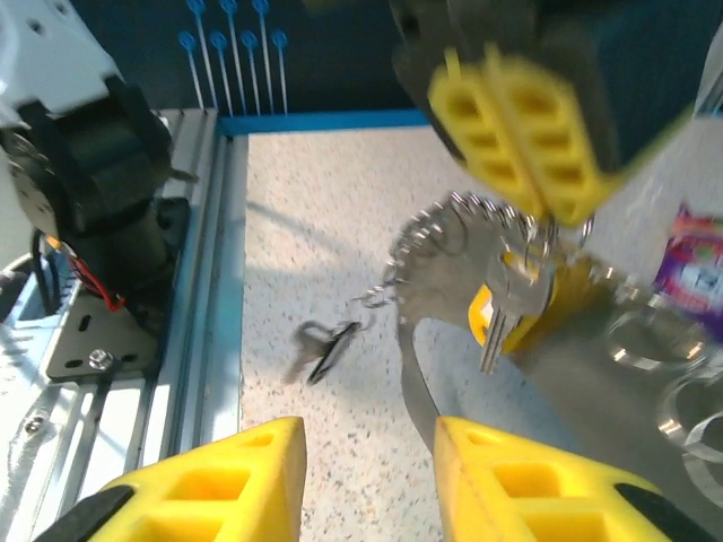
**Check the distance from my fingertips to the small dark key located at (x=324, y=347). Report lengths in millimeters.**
227 millimetres.

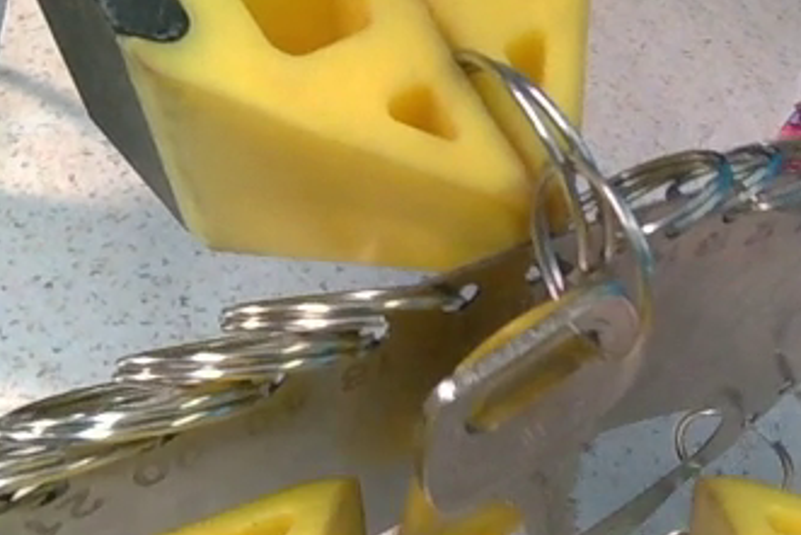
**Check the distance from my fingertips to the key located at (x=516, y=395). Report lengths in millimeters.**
14 millimetres.

